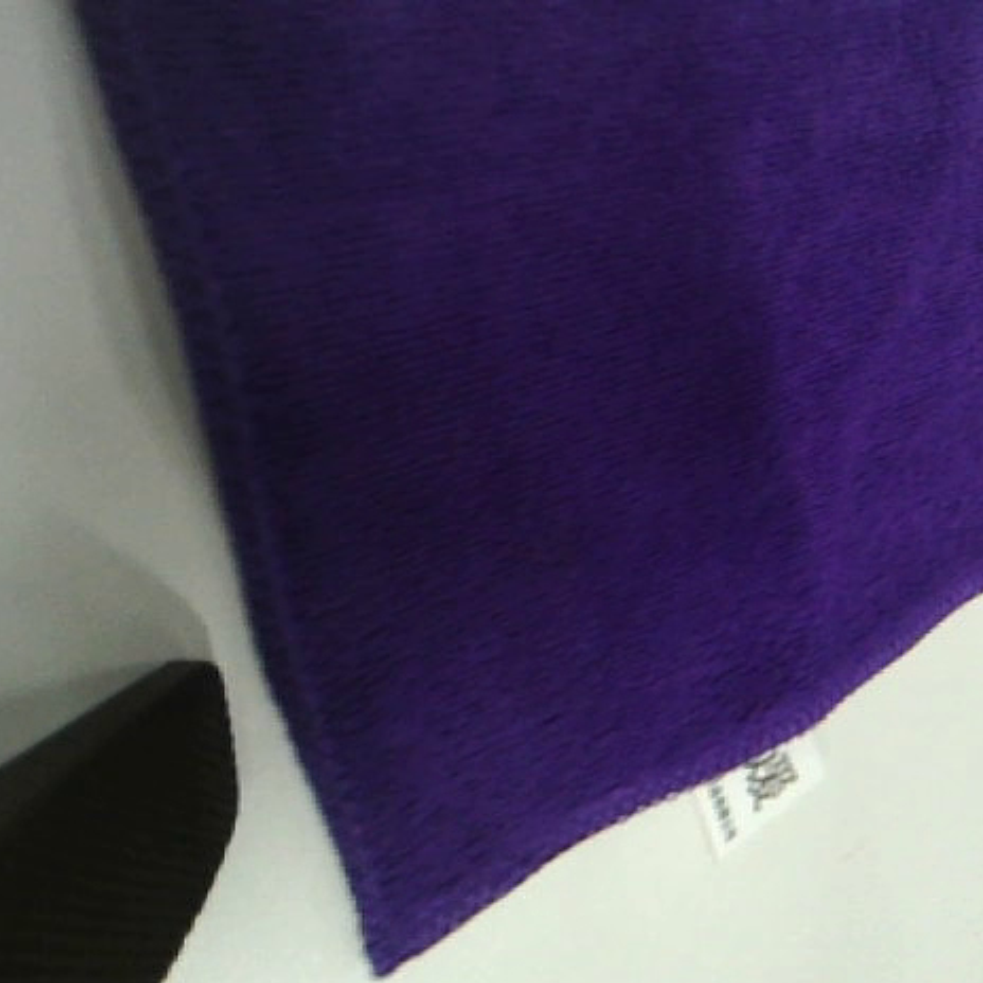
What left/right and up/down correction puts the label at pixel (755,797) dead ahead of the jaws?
Jog 22 mm right and 38 mm down.
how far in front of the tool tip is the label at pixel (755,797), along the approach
Estimated 36 mm.
